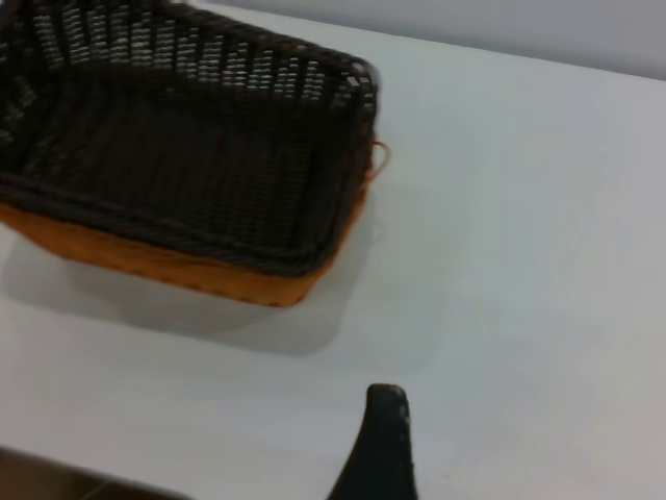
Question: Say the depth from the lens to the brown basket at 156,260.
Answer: The z-distance from the camera to the brown basket at 156,260 is 52.4 cm.

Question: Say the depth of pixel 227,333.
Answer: The z-distance from the camera to pixel 227,333 is 56.7 cm.

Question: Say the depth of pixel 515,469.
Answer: The z-distance from the camera to pixel 515,469 is 50.4 cm.

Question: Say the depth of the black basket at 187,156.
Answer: The z-distance from the camera to the black basket at 187,156 is 64.0 cm.

